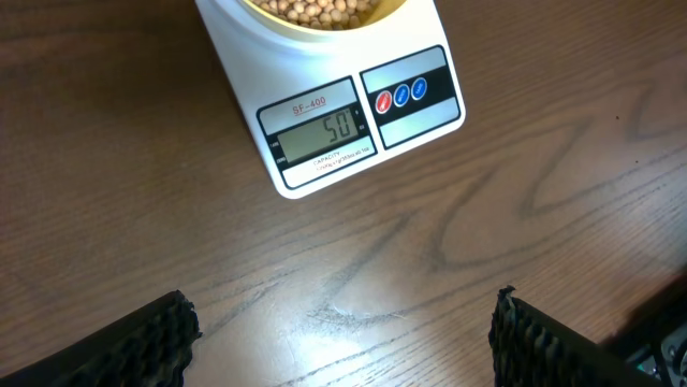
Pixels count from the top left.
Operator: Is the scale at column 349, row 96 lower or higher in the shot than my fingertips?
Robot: higher
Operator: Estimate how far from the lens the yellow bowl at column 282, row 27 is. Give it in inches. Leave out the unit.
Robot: 7.0
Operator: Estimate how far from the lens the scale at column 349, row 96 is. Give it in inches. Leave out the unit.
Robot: 9.1
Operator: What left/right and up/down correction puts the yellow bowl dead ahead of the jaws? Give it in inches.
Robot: 1.3 to the left / 2.8 up
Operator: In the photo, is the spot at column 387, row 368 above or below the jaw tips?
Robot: below
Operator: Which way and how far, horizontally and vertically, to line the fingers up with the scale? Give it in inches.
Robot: 0.1 to the right / 1.1 up
